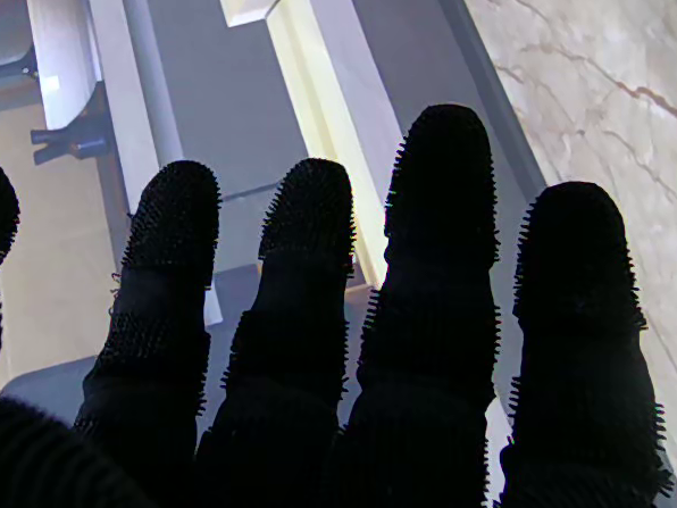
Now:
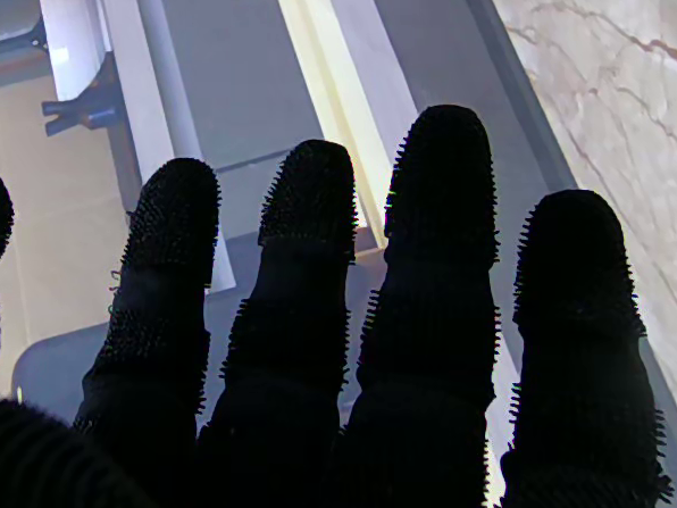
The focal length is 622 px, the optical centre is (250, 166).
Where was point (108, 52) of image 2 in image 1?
[99, 82]
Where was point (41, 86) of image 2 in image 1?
[30, 115]
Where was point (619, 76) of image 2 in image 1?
[606, 120]
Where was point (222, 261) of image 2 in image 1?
[209, 296]
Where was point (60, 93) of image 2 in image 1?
[50, 122]
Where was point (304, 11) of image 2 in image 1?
[296, 45]
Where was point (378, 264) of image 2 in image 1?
[367, 301]
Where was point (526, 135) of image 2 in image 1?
[514, 173]
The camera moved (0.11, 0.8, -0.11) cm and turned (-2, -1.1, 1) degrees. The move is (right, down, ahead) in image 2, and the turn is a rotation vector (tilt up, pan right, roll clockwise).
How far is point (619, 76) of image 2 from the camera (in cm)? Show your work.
Match in image 1: (606, 120)
Lens distortion: small
Corrected for the turn = (606, 120) rotated by (2, 1.1, -1) degrees = (622, 91)
Parallax in y = 91 − 76 = 15 px
Pixels from centre = 91 − 166 = -75 px
Depth = (focal length × move down − pixels from centre × move ahead) ÷ parallax = (622 × 0.8 − (-75) × (-0.11)) ÷ 15 = (497.6 − 8.25) ÷ 15 = 489.35 ÷ 15 = 32.6 cm
